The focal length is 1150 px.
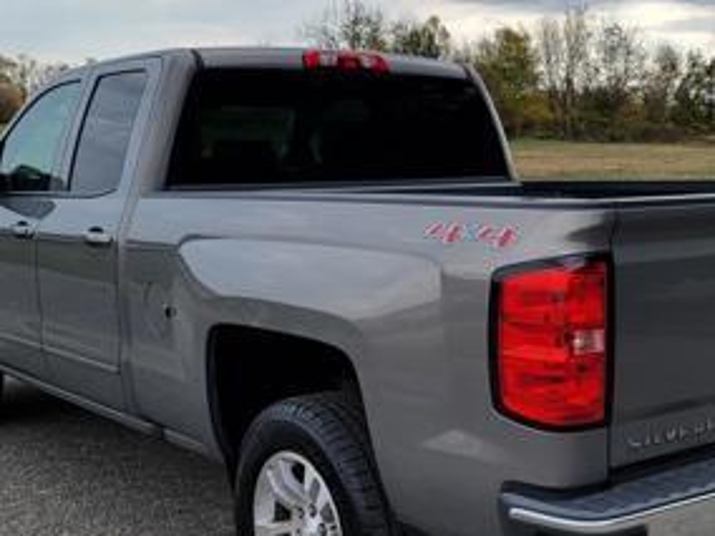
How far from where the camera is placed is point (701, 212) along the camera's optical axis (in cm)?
276

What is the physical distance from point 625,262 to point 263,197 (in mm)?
1381

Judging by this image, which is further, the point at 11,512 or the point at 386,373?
the point at 11,512

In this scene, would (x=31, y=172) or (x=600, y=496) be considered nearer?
(x=600, y=496)

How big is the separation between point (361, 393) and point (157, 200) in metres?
1.33

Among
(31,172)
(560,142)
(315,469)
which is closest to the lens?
(315,469)

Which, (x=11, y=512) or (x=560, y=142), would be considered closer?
(x=11, y=512)

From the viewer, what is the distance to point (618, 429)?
2694 millimetres

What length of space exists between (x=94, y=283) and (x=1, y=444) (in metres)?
1.85

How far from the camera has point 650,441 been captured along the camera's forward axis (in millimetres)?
2771

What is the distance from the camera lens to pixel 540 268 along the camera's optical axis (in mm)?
2608

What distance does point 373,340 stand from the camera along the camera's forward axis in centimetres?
304

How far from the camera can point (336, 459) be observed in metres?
3.18

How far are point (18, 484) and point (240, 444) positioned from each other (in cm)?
175

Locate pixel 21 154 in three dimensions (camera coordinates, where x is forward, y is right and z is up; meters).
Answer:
(5.47, -1.54, 0.52)

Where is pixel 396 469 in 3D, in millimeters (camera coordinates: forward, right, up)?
(3008, 104, -529)

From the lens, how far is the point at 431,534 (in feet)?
9.76

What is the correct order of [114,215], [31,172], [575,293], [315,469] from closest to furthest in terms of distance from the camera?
1. [575,293]
2. [315,469]
3. [114,215]
4. [31,172]

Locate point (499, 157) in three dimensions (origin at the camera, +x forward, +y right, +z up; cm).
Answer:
(509, 63, 49)

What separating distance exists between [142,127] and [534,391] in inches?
88.4

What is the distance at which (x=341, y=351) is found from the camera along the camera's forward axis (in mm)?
3241

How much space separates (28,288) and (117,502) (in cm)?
100

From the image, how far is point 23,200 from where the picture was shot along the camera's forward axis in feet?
16.9
